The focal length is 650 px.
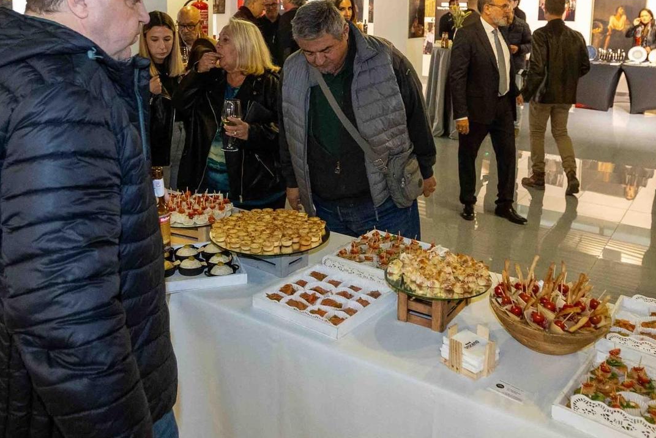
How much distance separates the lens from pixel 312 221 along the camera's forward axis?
2524 millimetres

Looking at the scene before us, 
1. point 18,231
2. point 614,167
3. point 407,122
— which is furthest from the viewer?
point 614,167

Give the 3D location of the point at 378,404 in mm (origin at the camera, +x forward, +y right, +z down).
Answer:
(1739, 138, 474)

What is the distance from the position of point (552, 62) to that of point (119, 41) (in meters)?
5.27

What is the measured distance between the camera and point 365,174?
9.50 feet

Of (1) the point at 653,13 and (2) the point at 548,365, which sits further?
(1) the point at 653,13

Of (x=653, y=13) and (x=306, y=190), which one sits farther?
(x=653, y=13)

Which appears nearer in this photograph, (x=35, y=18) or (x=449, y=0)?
(x=35, y=18)

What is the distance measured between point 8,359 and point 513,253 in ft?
12.6

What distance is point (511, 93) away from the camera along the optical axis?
609cm

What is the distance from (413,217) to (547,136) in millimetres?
6477

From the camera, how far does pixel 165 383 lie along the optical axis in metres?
1.47

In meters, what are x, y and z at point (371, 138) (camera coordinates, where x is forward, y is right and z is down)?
(2.78, 0.19, -0.35)

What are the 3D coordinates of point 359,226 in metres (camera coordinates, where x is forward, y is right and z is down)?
(3.00, 0.15, 0.03)

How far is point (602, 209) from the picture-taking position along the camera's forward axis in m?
5.61

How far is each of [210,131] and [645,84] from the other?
9.43 meters

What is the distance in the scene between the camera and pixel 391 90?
2.75m

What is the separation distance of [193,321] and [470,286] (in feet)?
3.04

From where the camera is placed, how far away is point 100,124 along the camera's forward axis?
1.18m

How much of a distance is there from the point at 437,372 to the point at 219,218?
132 cm

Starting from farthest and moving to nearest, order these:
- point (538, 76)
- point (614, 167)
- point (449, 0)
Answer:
point (449, 0)
point (614, 167)
point (538, 76)

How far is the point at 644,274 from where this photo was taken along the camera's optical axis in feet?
13.9

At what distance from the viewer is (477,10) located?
5.40 m
